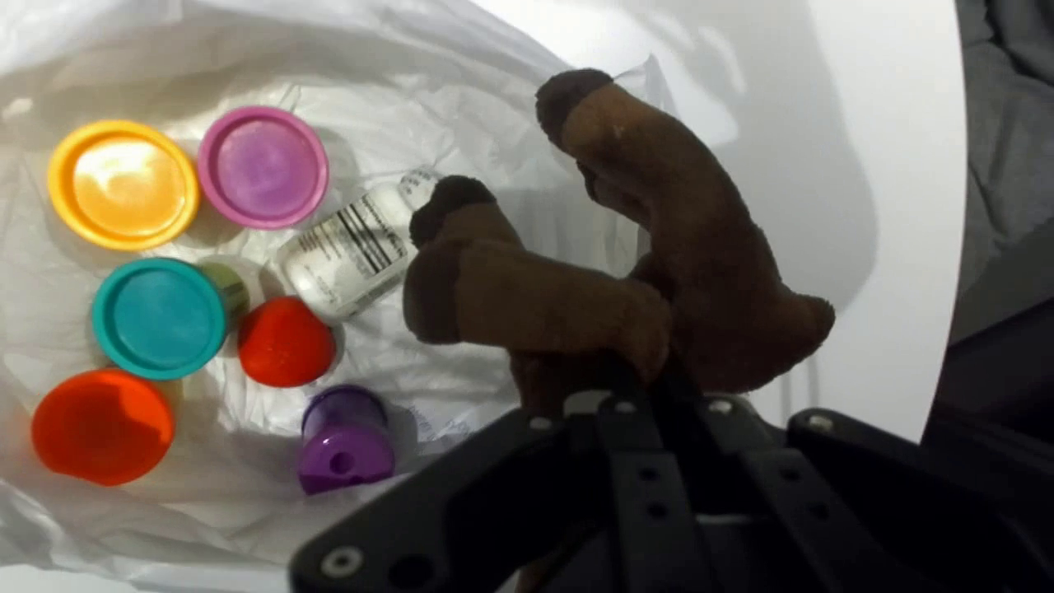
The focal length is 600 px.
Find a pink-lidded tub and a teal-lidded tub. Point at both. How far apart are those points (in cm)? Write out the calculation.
Pink-lidded tub: at (263, 170), depth ~ 25.6 cm
Teal-lidded tub: at (160, 318), depth ~ 24.9 cm
Offset in the image plane ~ 7.4 cm
Depth offset = 25.6 - 24.9 = 0.7 cm
Total distance = sqrt(offset in the image plane**2 + depth offset**2) = sqrt(7.4**2 + 0.7**2) = 7.4 cm
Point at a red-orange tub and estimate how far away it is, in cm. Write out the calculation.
Location: (102, 427)
Edges: (87, 481), (118, 370)
Span in pixels = sqrt((118 - 87)**2 + (481 - 370)**2) = 115 px
True span ~ 4.8 cm
Depth = focal length * true span / span in pixels = 600 * 4.8 / 115 = 25.0 cm
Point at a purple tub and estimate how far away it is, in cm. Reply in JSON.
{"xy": [347, 445], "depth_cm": 29.4}
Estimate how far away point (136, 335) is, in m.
0.248
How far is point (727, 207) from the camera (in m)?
0.154
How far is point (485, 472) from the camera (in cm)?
10.4
